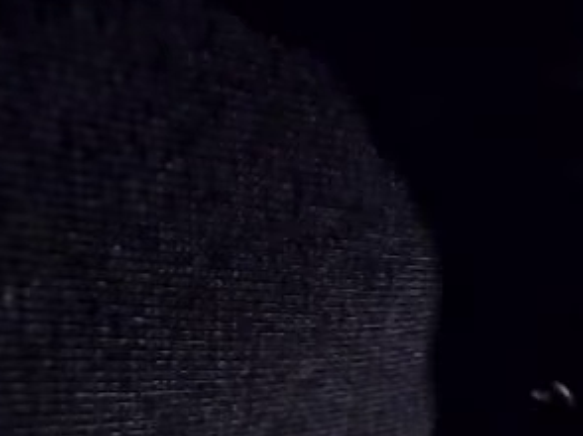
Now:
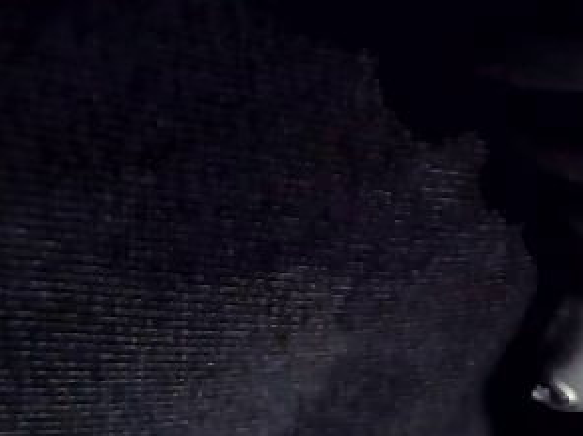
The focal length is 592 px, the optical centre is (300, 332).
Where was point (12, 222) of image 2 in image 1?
on the gripper
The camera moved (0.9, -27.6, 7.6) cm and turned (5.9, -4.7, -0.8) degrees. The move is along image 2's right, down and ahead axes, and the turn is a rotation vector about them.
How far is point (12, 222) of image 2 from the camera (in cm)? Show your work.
Match in image 1: it moves with the camera, so can't triangulate
Depth by eye ~ 5.2 cm
